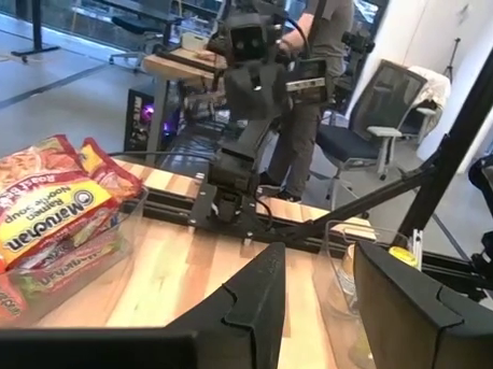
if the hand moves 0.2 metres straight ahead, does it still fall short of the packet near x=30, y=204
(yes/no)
yes
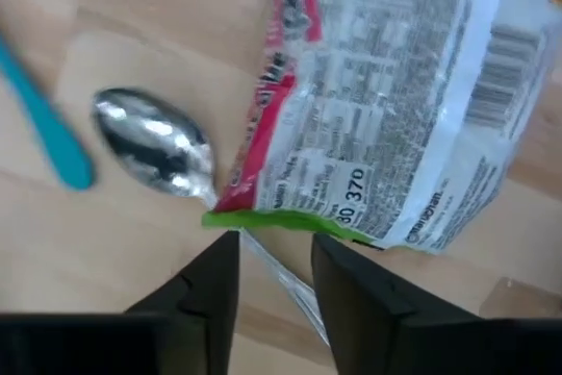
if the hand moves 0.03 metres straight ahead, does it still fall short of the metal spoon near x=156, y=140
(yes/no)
yes
